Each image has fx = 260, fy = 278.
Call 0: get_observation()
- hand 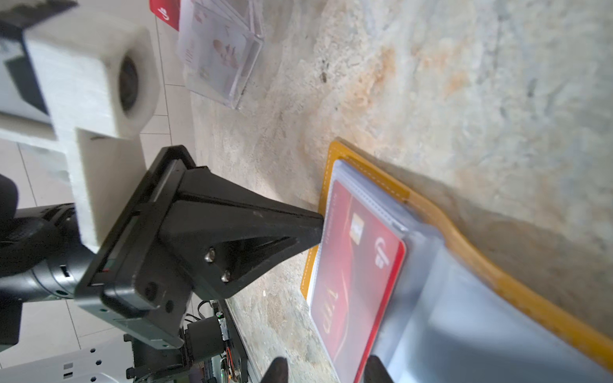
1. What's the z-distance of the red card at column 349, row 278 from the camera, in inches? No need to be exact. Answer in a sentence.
The photo places the red card at column 349, row 278 at a depth of 5 inches.
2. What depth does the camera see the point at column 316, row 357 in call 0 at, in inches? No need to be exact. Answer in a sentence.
The depth of the point at column 316, row 357 in call 0 is 7 inches.
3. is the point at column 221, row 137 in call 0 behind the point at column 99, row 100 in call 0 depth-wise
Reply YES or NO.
YES
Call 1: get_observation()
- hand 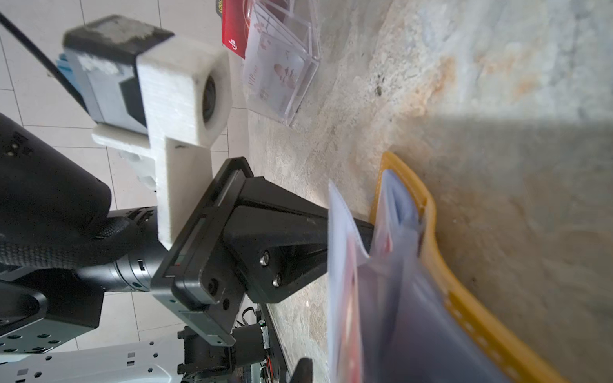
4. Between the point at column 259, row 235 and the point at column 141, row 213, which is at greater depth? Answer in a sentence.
Given the point at column 259, row 235 and the point at column 141, row 213, the farther one from the lens is the point at column 141, row 213.
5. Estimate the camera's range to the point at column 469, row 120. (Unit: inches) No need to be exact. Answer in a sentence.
The photo places the point at column 469, row 120 at a depth of 4 inches.
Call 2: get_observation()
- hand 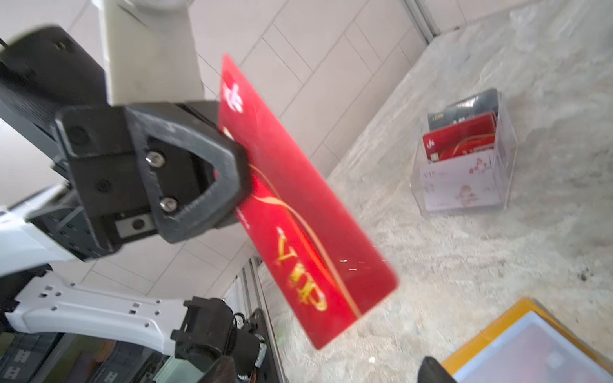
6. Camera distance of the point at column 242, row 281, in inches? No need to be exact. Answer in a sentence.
Seen from the camera, the point at column 242, row 281 lies at a depth of 28 inches.
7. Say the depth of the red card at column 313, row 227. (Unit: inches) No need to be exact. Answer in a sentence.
From the lens, the red card at column 313, row 227 is about 3 inches away.
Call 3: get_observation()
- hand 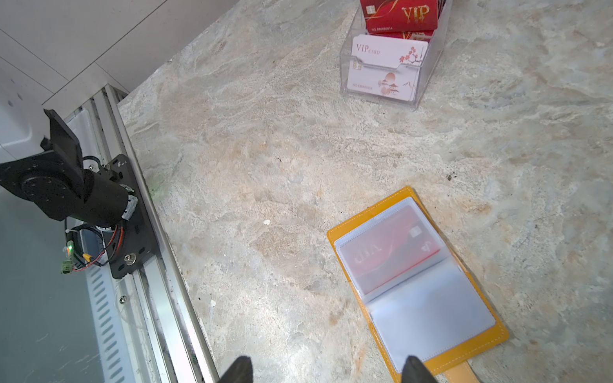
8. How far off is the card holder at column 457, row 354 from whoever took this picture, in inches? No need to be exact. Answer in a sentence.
The distance from the camera to the card holder at column 457, row 354 is 8 inches.
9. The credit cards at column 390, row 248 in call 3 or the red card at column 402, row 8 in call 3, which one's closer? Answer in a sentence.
Of the red card at column 402, row 8 in call 3 and the credit cards at column 390, row 248 in call 3, the camera is closer to the credit cards.
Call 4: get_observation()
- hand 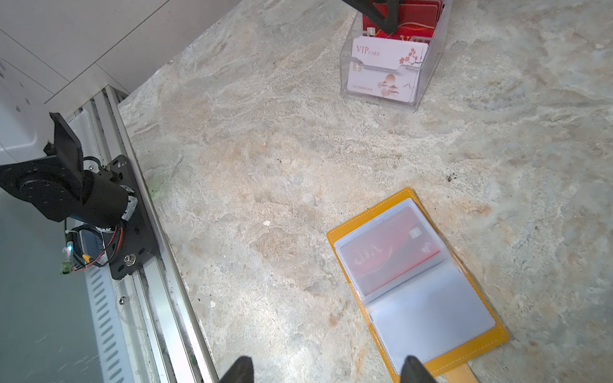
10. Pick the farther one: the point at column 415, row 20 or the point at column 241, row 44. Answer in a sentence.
In this photo, of the point at column 415, row 20 and the point at column 241, row 44, the more distant one is the point at column 241, row 44.
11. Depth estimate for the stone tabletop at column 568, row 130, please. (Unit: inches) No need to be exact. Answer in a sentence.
The estimated depth of the stone tabletop at column 568, row 130 from the camera is 10 inches.
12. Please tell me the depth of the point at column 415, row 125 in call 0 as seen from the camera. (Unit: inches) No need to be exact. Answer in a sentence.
The point at column 415, row 125 in call 0 has a depth from the camera of 4 inches.
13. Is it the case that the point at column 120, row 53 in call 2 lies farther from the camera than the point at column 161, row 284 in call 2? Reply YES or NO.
NO
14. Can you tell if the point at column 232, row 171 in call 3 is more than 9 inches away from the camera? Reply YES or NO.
YES
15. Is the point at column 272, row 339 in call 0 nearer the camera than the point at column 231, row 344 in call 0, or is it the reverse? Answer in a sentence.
In the depth comparison of the point at column 272, row 339 in call 0 and the point at column 231, row 344 in call 0, the closer one is the point at column 272, row 339 in call 0.
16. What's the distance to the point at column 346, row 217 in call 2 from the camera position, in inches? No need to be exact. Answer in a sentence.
The distance from the camera to the point at column 346, row 217 in call 2 is 3 inches.
